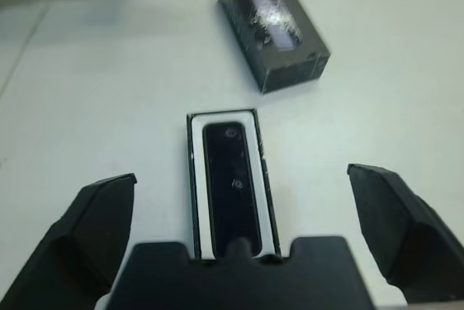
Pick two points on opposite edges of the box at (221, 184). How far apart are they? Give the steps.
True size ≈ 4.9 cm
Edges: (191, 186), (268, 181)
Apparent size = √((268 − 191)² + (186 − 181)²) = 77 px
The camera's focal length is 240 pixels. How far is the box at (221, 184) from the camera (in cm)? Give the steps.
Depth = focal length × true size / apparent size = 240 × 4.9 / 77 = 15.3 cm
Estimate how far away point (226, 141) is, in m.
0.164
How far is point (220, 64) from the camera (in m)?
0.212
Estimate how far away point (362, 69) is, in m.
0.218
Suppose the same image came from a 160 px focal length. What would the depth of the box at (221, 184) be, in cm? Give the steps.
Depth = focal length × true size / apparent size = 160 × 4.9 / 77 = 10.2 cm
